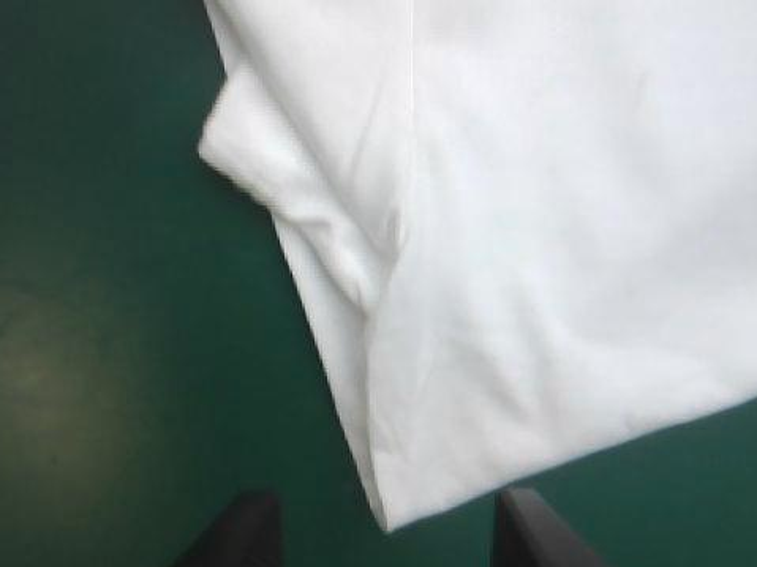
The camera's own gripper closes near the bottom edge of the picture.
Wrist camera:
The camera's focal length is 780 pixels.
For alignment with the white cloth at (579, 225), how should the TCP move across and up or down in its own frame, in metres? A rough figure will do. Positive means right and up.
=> [0.05, 0.03]
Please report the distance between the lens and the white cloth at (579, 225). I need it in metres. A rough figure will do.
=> 0.21
